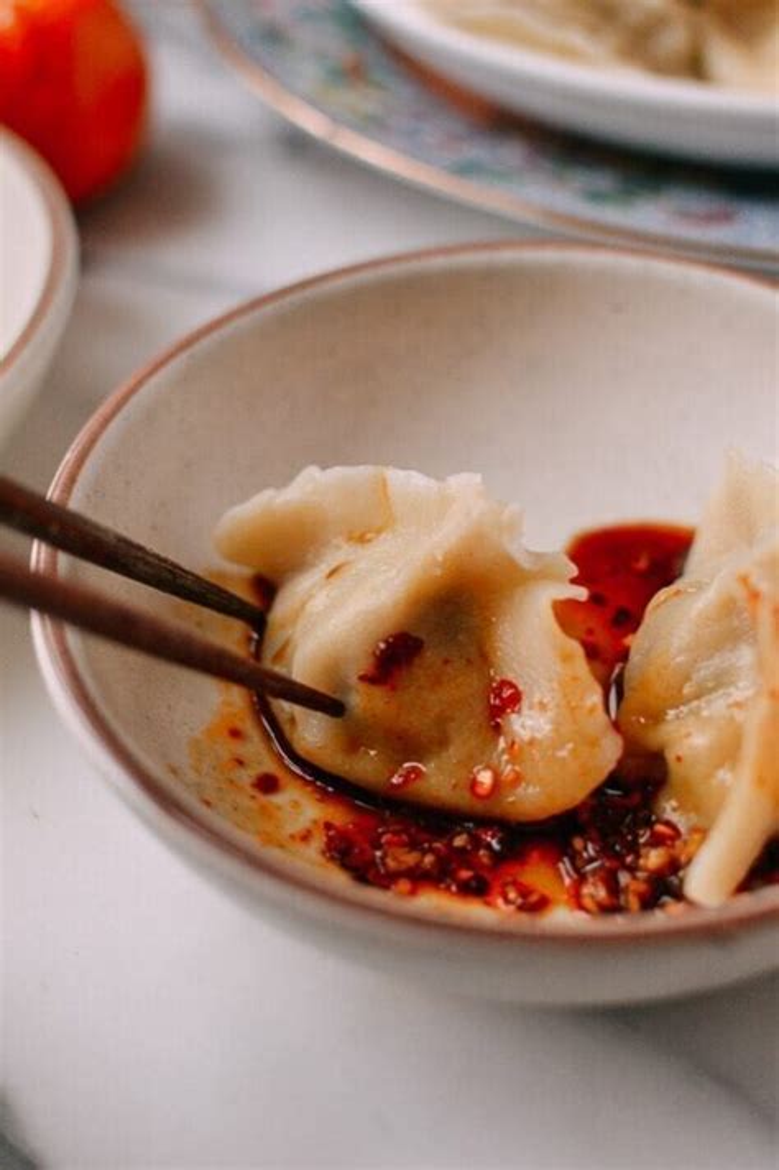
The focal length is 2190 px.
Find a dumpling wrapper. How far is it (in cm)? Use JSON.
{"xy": [462, 631], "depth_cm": 29.6}
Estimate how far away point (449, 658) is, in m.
0.294
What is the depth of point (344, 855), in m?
0.275
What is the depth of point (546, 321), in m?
0.347
